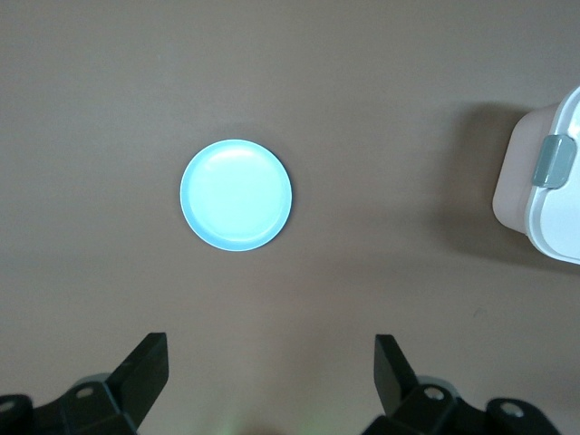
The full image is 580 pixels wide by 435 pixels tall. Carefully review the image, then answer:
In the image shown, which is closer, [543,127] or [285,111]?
[543,127]

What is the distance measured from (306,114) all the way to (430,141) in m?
0.211

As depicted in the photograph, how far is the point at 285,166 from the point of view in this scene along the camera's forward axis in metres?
0.590

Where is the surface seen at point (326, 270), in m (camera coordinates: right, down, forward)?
(0.059, 0.086, 0.617)

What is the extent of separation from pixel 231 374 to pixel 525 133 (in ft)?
2.081

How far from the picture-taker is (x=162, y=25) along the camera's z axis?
1.823ft

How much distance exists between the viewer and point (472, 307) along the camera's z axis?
62.5 centimetres

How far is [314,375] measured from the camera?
0.650 meters

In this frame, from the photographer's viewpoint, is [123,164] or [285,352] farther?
[285,352]

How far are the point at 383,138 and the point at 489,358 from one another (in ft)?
1.469

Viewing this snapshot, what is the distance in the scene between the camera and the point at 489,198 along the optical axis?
59.3 cm

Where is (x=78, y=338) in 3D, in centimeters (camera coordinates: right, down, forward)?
(-39.6, 21.7, 64.3)

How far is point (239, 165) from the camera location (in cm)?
58.6

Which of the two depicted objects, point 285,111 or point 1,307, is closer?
point 285,111

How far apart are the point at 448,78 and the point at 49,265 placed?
754mm

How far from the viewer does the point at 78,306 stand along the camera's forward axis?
0.633 meters

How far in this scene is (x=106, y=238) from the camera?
613 mm
